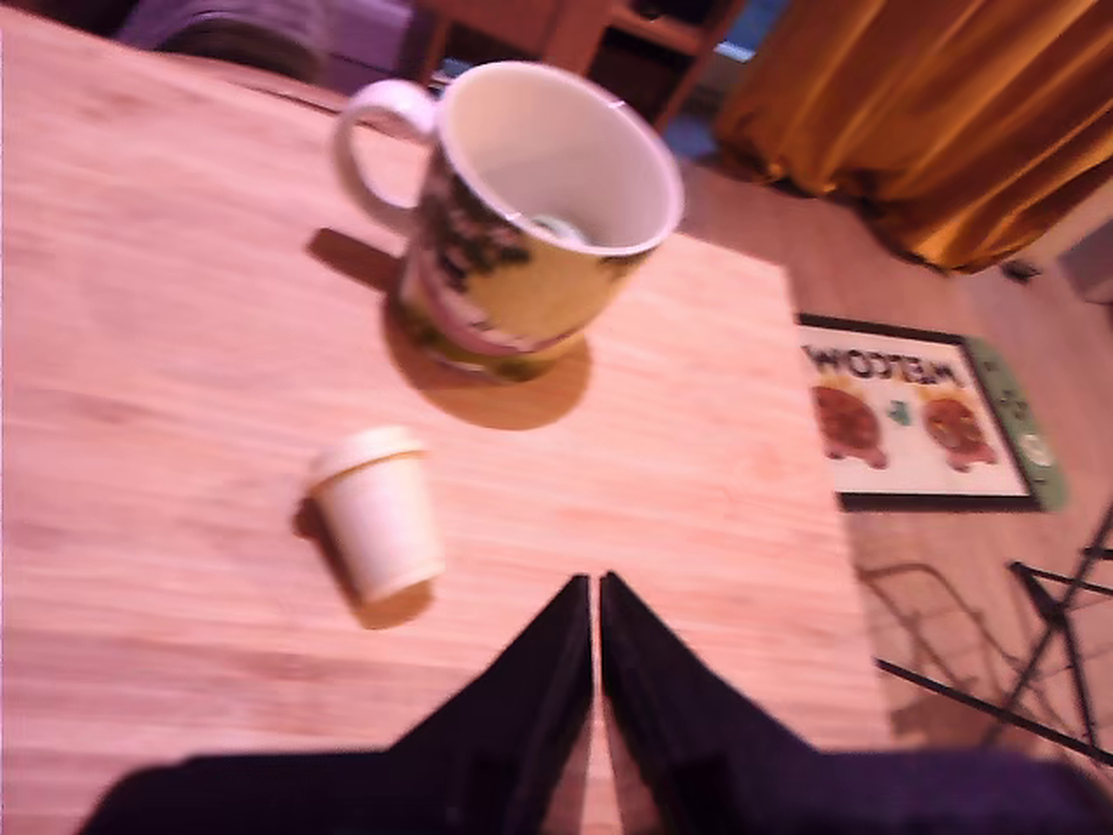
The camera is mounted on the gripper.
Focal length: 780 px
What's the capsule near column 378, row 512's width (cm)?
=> 3.0
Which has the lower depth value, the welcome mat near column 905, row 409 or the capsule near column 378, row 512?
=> capsule
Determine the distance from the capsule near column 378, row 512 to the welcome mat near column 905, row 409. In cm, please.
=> 160.9
